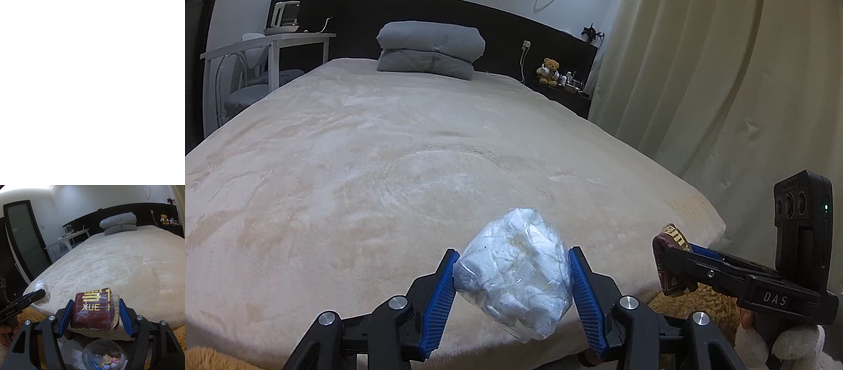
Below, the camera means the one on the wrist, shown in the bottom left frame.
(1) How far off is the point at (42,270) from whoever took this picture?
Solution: 1.53 m
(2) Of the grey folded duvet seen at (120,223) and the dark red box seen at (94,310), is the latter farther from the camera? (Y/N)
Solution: N
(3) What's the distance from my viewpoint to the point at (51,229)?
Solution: 1.71 m
